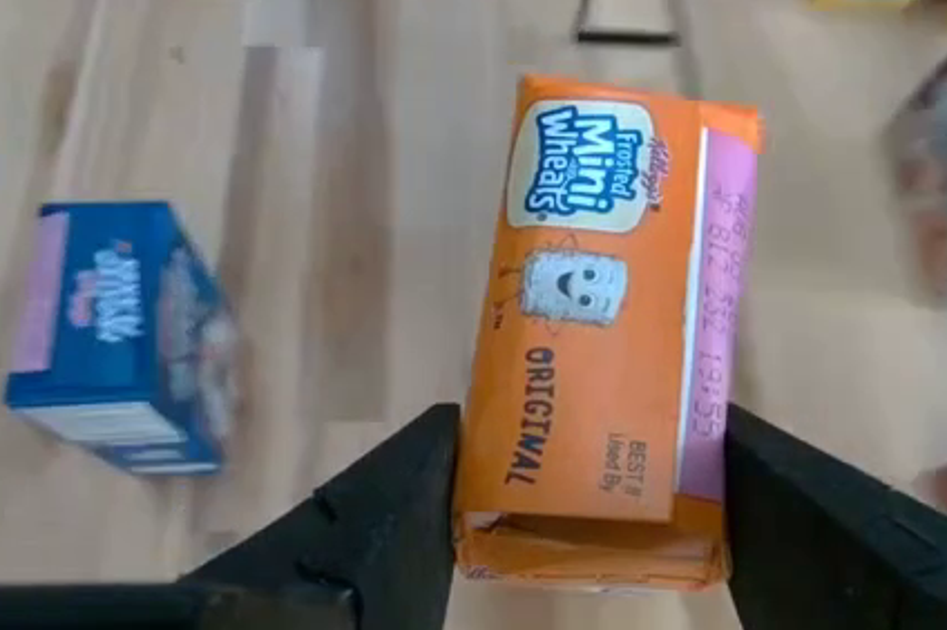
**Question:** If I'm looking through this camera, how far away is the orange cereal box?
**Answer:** 9.6 cm from the camera.

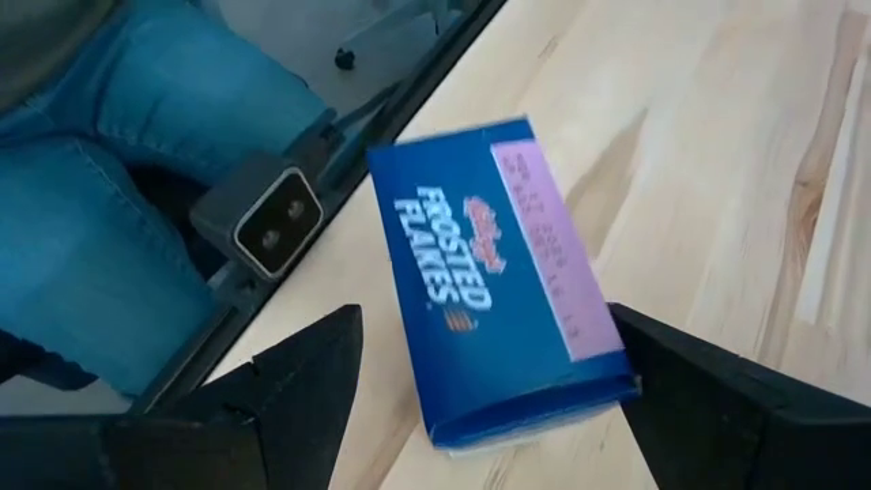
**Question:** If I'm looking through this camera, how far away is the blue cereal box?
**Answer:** 9.2 cm from the camera.

